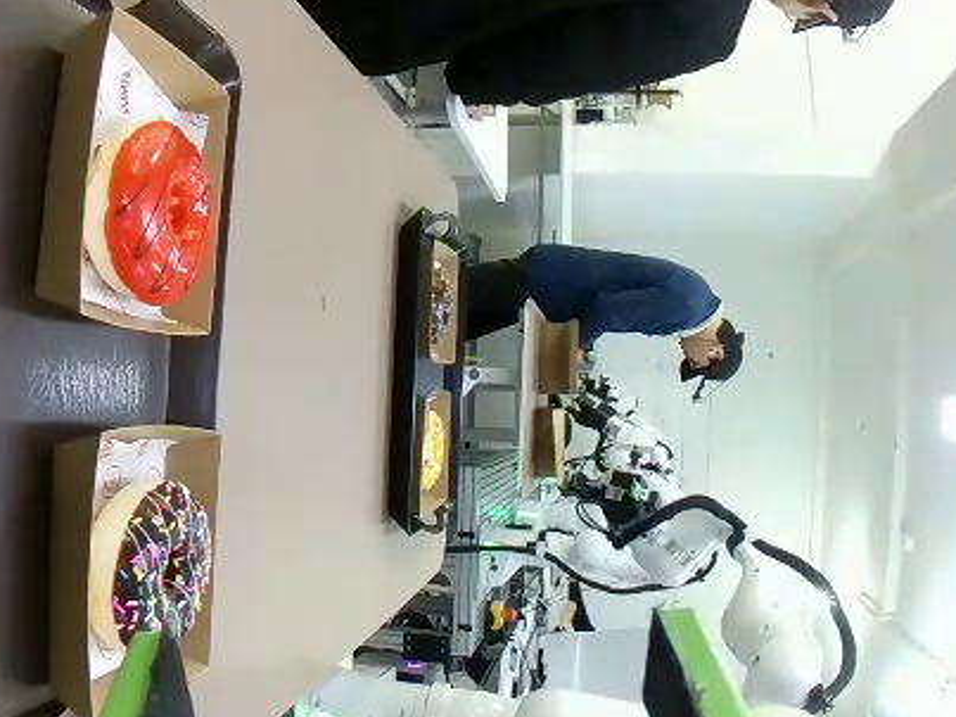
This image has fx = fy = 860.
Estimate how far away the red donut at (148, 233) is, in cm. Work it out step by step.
Physical span ≈ 9.1 cm
Opposite edges: (141, 299), (158, 121)
Apparent span = √((158 − 141)² + (299 − 121)²) = 179 px
Depth = focal length × physical span ÷ apparent span = 860 × 9.1 ÷ 179 = 43.7 cm
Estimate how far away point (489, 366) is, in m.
2.843
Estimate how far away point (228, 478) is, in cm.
59.1
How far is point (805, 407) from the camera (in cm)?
485.7
